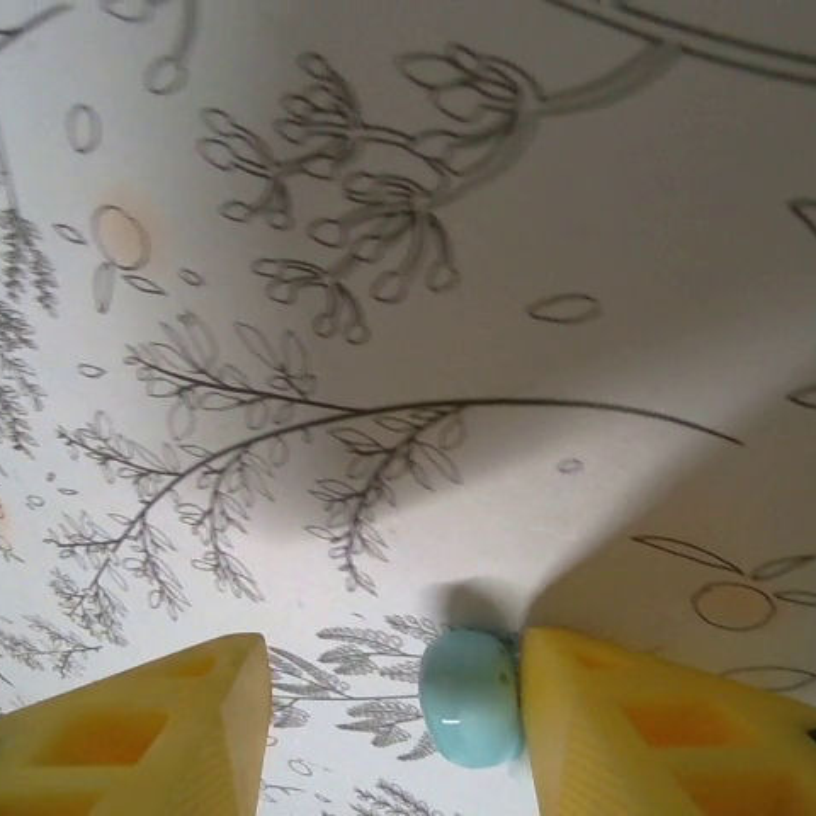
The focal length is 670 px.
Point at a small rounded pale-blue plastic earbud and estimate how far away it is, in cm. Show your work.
Pixel: (471, 694)
Edges: (464, 628), (476, 767)
Size in pixels = √((476 − 464)² + (767 − 628)²) = 140 px
Physical size ≈ 2.0 cm
Distance = focal length × physical size ÷ size in pixels = 670 × 2.0 ÷ 140 = 9.6 cm
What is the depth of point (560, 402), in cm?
7.3
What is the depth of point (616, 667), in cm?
7.7
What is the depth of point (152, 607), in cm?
14.5
